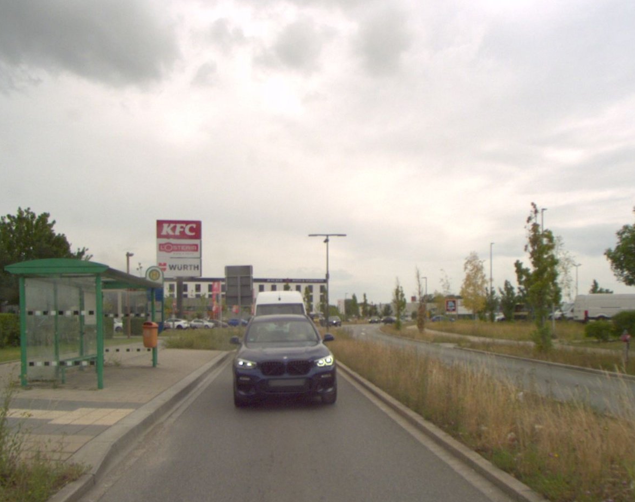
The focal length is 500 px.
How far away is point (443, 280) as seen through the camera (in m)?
59.0

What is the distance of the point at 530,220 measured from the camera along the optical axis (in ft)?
68.9

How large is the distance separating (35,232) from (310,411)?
1881 centimetres

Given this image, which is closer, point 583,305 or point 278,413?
point 278,413

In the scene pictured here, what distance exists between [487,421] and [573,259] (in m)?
30.9

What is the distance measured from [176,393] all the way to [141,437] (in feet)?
10.9

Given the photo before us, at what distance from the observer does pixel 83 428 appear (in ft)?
21.4

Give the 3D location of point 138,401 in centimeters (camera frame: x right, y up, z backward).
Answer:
(-341, -282, -884)

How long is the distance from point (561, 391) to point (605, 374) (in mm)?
4092

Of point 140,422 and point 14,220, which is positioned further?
point 14,220

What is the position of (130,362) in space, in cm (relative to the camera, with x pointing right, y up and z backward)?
(-616, -369, -1559)

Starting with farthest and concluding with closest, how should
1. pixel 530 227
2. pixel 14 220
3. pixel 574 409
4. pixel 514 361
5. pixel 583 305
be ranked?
pixel 583 305
pixel 14 220
pixel 530 227
pixel 514 361
pixel 574 409

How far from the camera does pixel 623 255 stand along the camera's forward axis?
24.8 m

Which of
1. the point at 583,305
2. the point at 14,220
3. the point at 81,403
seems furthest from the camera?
the point at 583,305

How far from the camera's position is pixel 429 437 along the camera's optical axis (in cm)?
629

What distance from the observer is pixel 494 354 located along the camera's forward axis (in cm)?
2104

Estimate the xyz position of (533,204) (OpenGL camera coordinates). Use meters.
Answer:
(8.54, 1.65, -20.93)

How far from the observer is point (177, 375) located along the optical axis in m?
12.6

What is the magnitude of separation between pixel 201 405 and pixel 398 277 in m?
40.9

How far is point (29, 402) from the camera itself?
8170 millimetres

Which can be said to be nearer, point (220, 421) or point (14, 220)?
point (220, 421)

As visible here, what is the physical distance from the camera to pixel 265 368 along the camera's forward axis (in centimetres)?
809

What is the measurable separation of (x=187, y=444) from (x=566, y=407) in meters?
6.41
